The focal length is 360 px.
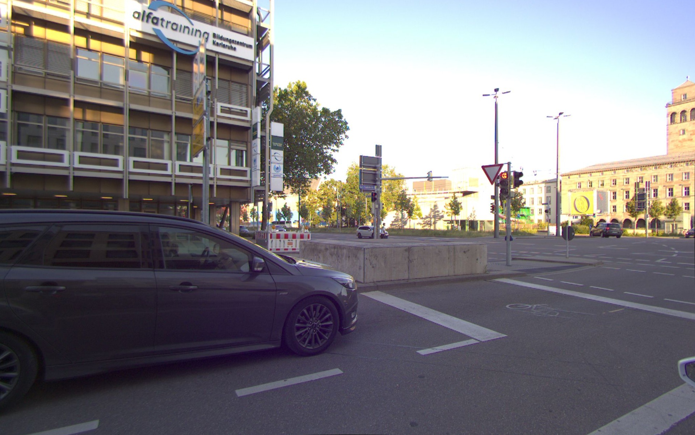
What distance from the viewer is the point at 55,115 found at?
2000 centimetres

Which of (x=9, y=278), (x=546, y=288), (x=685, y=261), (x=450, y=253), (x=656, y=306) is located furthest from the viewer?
(x=685, y=261)

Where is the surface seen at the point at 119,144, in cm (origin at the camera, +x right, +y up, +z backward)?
(-1553, 488, -2399)

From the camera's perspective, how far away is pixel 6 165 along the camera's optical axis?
1793 cm

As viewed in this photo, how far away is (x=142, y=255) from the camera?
3116mm

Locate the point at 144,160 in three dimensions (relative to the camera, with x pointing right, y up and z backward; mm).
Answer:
(-12827, 3581, -22213)

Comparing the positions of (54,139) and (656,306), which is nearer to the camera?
(656,306)

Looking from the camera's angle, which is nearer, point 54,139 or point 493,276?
point 493,276

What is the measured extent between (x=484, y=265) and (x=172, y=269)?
1039 cm

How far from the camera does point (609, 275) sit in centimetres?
971

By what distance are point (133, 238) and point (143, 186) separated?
22.2m

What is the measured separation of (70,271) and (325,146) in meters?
32.4

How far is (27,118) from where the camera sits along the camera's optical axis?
68.3 feet

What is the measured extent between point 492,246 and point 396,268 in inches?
615

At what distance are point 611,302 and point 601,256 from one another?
402 inches

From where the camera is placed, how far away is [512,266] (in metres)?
11.2

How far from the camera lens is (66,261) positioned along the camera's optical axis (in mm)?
2909

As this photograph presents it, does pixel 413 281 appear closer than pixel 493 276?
Yes

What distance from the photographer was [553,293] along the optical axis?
721 centimetres

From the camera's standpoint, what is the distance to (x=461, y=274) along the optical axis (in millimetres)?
8777

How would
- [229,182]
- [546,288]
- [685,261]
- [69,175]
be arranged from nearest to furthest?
[546,288], [685,261], [69,175], [229,182]

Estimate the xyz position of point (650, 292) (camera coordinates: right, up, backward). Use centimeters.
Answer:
(628, -145, -745)

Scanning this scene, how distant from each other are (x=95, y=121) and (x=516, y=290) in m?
24.1
